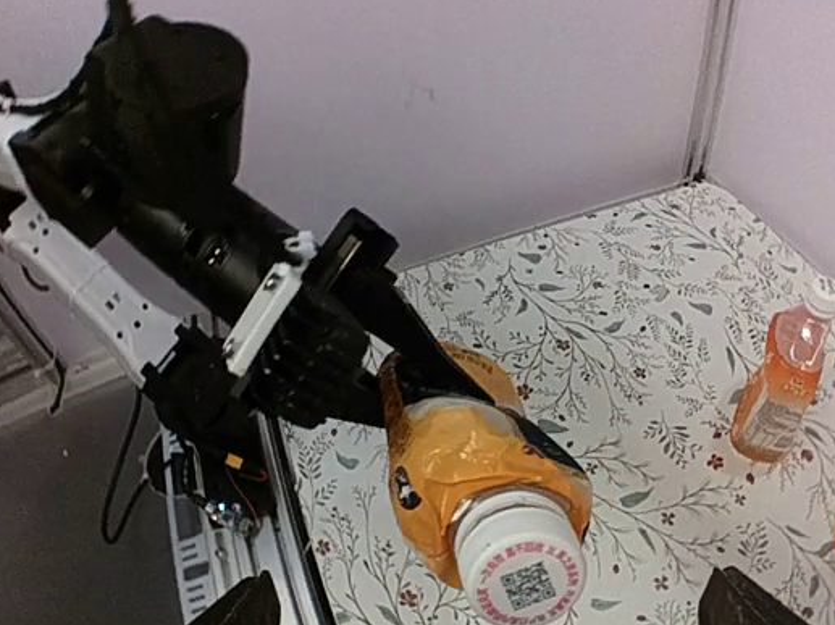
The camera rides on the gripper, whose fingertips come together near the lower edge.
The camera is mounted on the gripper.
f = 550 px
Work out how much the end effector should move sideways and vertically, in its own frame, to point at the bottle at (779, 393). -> 9.4 in to the right, 5.1 in down.
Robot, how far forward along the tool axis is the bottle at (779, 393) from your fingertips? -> Around 10.8 in.
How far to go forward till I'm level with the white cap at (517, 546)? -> Around 0.8 in.
